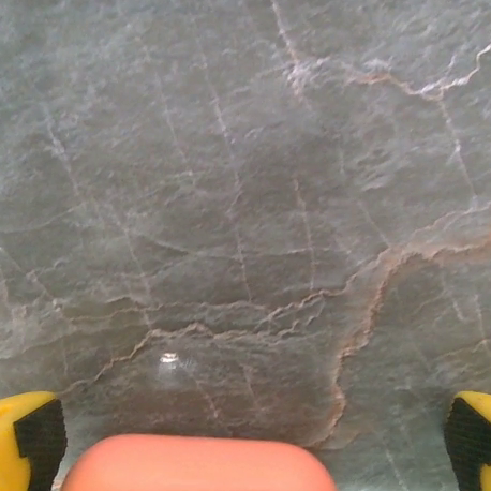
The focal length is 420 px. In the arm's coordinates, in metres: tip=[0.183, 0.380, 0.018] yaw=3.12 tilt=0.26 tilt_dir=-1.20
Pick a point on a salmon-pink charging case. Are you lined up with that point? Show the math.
Salmon-pink charging case: pixel (133, 474)
Spot straight below the gripper: (255, 407)
Gap right in the image ≈ -0.023 m
Gap up in the image ≈ -0.005 m
Image right, in the arm's axes = (cos(yaw), sin(yaw)) = (cos(3.12), sin(3.12)) = (-1.000, 0.022)
Image up, in the arm's axes = (-sin(yaw), cos(yaw)) = (-0.022, -1.000)
Move = gap right × image right + gap up × image up = -0.023 × (-1.000, 0.022) + (-0.005) × (-0.022, -1.000) = (0.023, 0.004) m
Goal = tip + move = (0.183, 0.380) + (0.023, 0.004) = (0.206, 0.384) m
Length of the move = √(0.023² + 0.004²) = 0.023 m
Lined up (within 0.02 m)? 0.023 ≥ 0.02, so no
